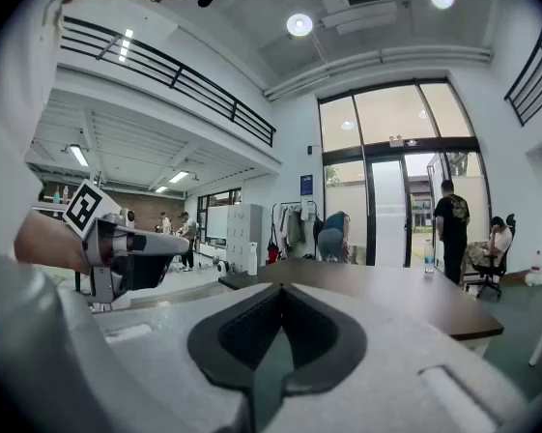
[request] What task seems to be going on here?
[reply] No clear task is under way yet; the gripper is just held up facing the room.
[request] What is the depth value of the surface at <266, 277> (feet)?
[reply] 2.7
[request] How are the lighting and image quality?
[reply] Brightly lit, with fisheye distortion and slightly soft detail.
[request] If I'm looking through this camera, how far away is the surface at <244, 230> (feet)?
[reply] 11.3
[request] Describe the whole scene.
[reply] A wide fisheye view shows a gripper in the foreground and a bright, high-ceilinged room with a dark-topped table beyond it. Several people are around the room, some near the tall windows and doors and others in the area under a railed balcony. There are also grey lockers, a rack of hanging clothes and a square black-and-white marker on a device at the left.
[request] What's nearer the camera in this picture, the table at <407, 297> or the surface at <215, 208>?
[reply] table at <407, 297>
